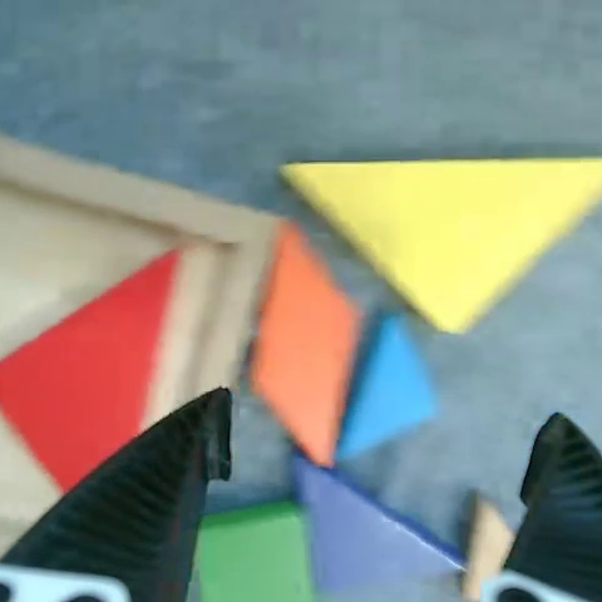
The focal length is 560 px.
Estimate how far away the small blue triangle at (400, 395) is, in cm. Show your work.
Real size ≈ 2.5 cm
Endpoints: (352, 384), (434, 403)
Size in pixels = √((434 - 352)² + (403 - 384)²) = 84 px
Distance = focal length × real size / size in pixels = 560 × 2.5 / 84 = 16.7 cm
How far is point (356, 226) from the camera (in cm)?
15.7
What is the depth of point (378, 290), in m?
0.169
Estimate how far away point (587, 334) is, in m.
0.174
